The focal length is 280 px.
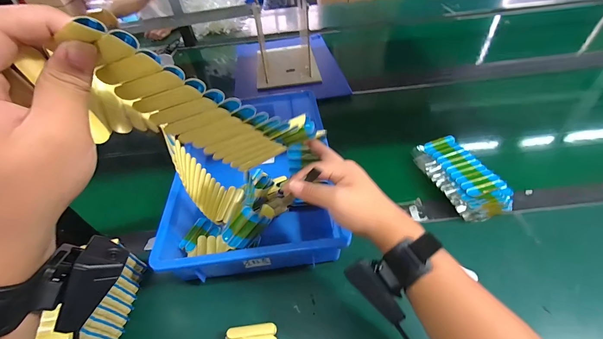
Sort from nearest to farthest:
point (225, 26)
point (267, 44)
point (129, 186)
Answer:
point (129, 186) < point (267, 44) < point (225, 26)

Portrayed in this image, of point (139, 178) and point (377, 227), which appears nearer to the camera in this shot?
point (377, 227)

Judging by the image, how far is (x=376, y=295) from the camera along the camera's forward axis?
0.969 ft

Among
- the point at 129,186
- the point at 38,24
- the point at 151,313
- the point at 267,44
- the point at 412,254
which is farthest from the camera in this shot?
the point at 267,44

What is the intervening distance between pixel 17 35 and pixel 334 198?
10.06 inches

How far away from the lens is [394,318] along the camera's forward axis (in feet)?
0.941

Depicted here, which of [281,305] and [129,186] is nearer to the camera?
[281,305]

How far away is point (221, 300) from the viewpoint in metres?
0.432

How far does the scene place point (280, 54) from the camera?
0.987 m

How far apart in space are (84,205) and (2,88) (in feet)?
1.844

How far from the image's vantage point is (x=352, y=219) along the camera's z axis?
294 mm

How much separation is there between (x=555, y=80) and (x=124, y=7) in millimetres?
2165

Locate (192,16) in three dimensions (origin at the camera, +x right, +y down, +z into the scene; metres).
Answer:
(-0.332, -0.468, 0.853)

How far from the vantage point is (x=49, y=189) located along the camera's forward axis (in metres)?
0.155

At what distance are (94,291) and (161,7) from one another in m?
1.555

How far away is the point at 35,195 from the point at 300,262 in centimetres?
34.5

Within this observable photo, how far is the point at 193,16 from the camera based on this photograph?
852 mm

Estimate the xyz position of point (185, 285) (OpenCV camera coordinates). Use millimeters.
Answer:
(-185, 186, 447)

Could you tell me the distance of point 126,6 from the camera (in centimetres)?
125.0

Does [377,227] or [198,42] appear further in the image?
[198,42]

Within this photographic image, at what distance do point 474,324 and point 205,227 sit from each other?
40.1 centimetres

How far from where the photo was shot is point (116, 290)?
0.409 m

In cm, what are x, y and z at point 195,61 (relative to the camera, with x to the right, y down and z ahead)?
(-46.0, -46.9, 121.4)
